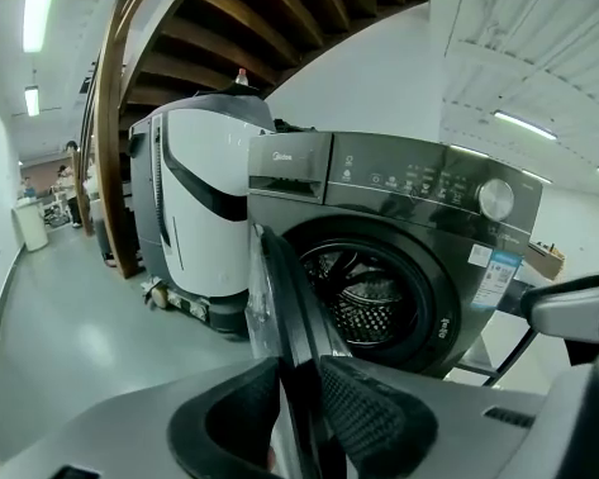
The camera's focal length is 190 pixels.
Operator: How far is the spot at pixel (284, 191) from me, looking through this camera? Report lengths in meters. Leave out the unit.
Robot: 0.413
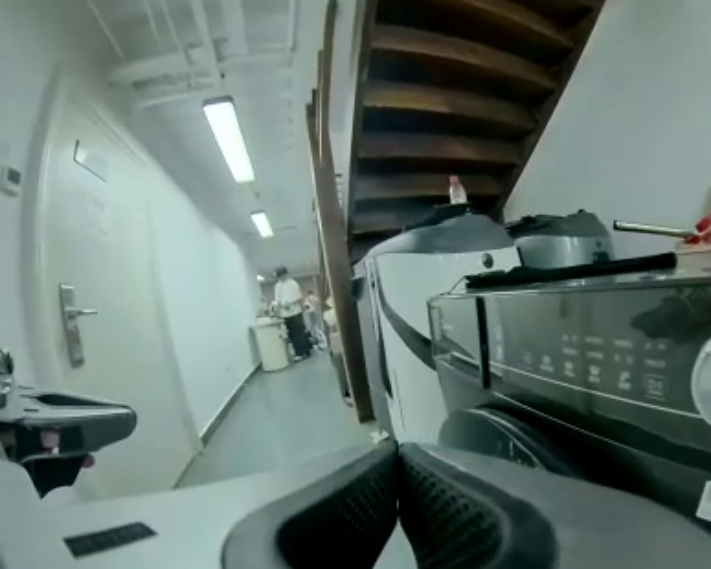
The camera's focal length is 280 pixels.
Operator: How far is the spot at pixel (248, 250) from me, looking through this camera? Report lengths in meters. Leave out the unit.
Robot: 4.682
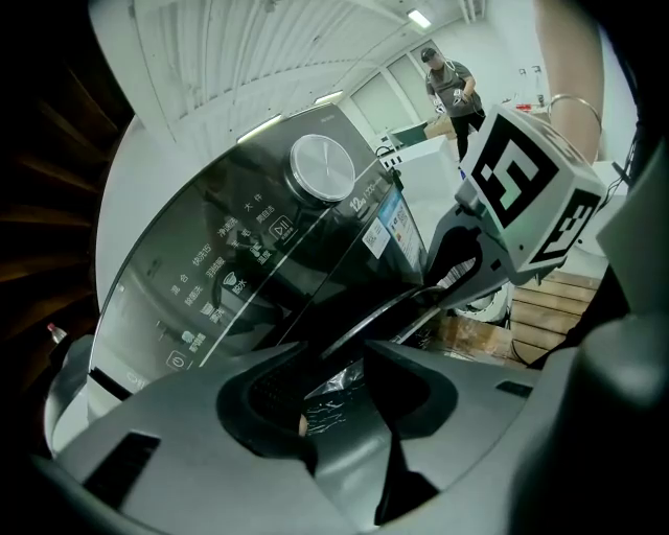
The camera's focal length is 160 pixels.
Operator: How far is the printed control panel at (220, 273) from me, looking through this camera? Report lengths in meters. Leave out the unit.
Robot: 0.098
